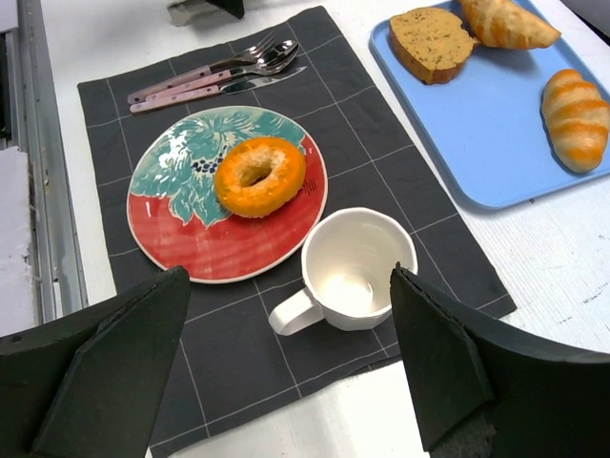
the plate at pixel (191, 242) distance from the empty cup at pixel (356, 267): 17.7 cm
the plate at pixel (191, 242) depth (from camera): 39.4 cm
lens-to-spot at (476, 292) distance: 36.1 cm
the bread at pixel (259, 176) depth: 39.5 cm
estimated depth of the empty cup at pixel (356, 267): 34.3 cm
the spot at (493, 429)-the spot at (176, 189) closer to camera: the spot at (493, 429)
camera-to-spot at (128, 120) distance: 48.1 cm
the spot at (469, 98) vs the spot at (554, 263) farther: the spot at (469, 98)
